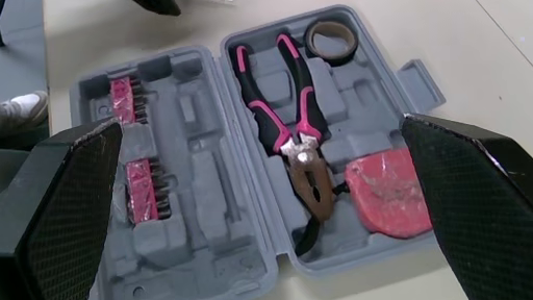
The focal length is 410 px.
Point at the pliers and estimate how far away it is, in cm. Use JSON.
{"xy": [309, 171], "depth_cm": 28.1}
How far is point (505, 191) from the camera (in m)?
0.065
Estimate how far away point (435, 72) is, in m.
0.326
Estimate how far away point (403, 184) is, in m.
0.266
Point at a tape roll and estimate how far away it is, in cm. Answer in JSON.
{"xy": [330, 28], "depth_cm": 34.5}
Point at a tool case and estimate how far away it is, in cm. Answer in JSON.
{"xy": [194, 263], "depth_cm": 26.5}
